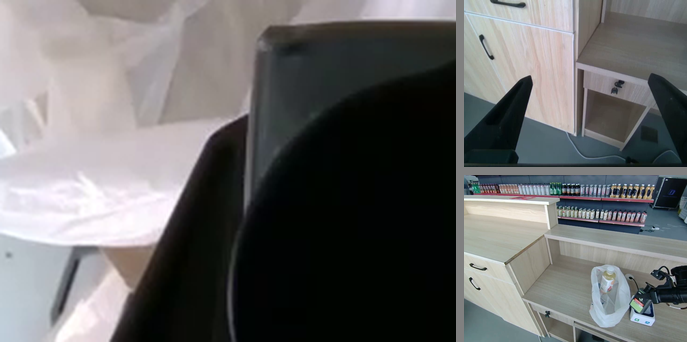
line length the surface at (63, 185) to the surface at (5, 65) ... 3.6 inches
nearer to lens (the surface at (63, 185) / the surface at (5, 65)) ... the surface at (63, 185)
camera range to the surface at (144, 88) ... 11.6 inches
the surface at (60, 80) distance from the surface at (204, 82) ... 2.3 inches
